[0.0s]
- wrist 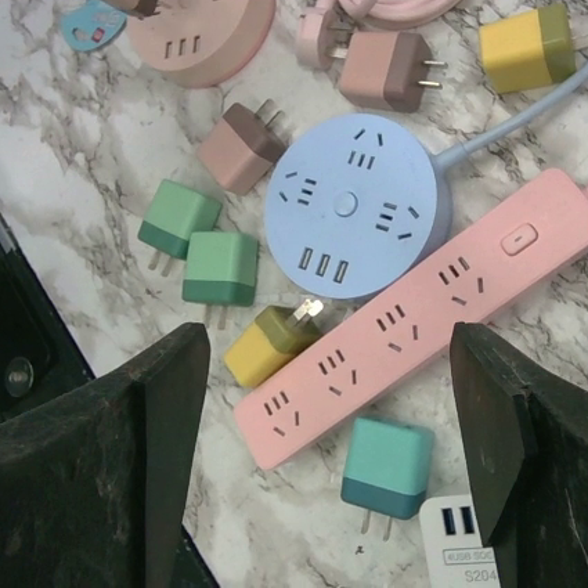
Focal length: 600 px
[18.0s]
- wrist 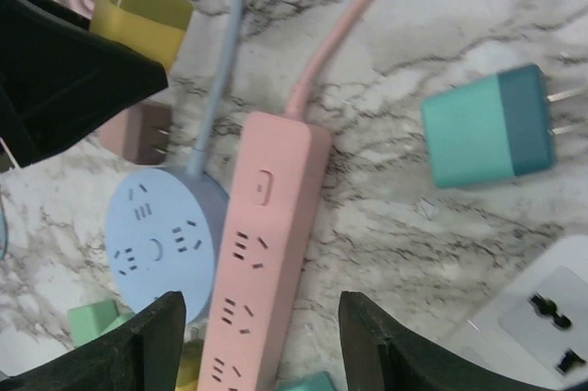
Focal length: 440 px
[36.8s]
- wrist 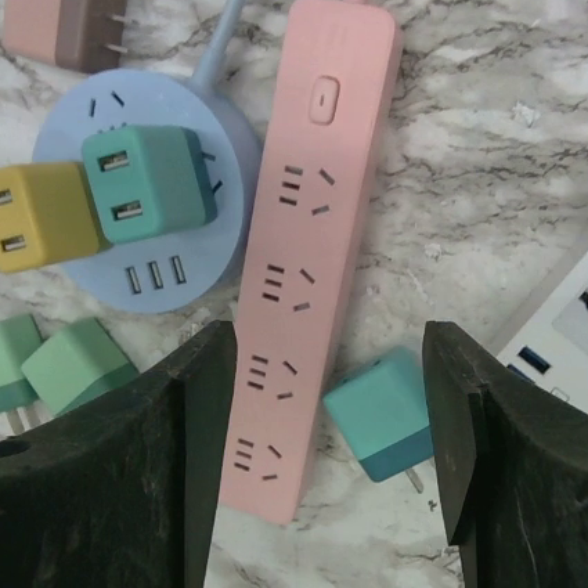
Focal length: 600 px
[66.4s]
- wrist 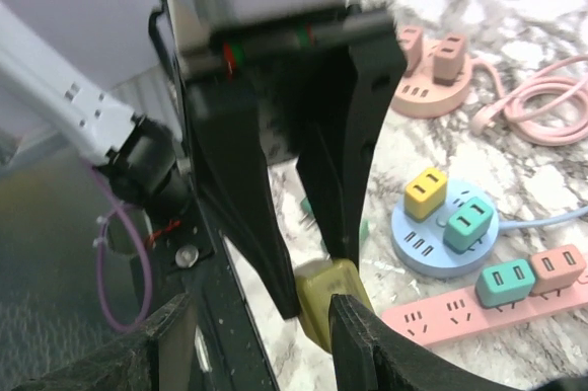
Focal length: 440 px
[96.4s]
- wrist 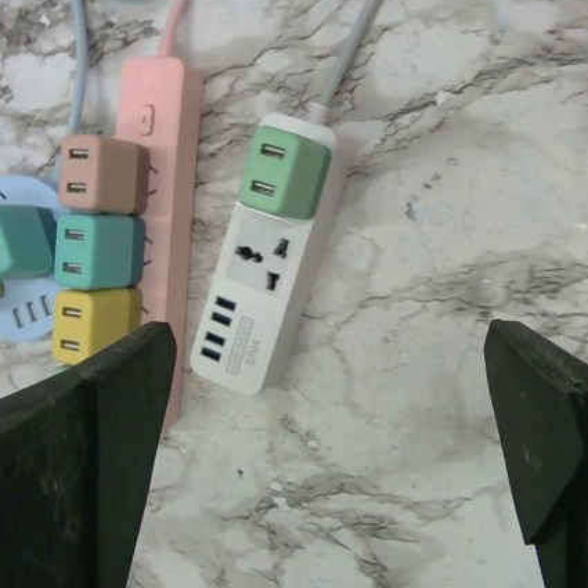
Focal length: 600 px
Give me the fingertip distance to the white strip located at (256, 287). The fingertips are 0.197 metres from the white strip located at (256, 287).
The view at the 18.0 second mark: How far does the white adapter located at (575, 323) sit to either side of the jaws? 0.116 metres to the right, roughly.
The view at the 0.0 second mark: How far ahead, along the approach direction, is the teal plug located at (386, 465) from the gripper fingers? About 0.036 metres.
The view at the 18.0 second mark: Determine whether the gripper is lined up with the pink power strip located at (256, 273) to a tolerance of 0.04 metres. Nope.
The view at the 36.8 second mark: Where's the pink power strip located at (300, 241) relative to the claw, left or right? From what I can see, left.
